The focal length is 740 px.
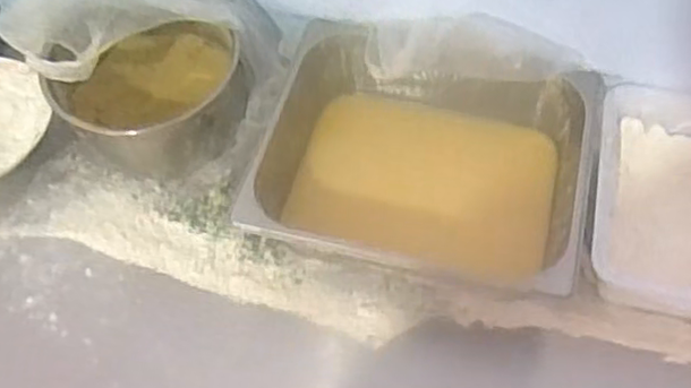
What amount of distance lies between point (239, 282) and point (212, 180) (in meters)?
0.125

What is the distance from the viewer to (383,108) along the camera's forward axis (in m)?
0.876

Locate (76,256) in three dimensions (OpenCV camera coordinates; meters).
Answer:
(-0.274, 0.063, 0.799)

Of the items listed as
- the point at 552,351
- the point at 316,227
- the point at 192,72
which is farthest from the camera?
the point at 192,72

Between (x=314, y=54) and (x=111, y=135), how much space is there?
8.91 inches

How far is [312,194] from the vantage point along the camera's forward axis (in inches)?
32.24

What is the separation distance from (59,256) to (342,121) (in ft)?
1.090

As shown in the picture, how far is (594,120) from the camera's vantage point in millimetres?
726

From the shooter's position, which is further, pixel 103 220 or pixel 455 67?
pixel 103 220

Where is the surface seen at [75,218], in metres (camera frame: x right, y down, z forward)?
(-0.284, 0.025, 0.823)

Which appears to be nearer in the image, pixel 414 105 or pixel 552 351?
pixel 552 351

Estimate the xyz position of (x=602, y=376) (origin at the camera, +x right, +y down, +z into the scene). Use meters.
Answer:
(0.245, 0.174, 0.692)

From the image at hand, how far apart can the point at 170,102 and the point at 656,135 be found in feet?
1.837

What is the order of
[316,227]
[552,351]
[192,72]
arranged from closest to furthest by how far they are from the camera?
[552,351] < [316,227] < [192,72]

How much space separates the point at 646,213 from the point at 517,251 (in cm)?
14.2

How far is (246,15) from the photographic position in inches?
32.53

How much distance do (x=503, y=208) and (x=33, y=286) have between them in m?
0.487

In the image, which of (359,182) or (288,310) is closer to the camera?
(288,310)

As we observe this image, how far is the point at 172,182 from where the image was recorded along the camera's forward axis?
83.1 centimetres

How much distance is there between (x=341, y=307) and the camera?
29.50 inches

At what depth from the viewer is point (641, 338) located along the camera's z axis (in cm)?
70.5

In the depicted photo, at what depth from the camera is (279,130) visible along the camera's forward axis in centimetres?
76.8

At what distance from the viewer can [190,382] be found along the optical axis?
729 mm
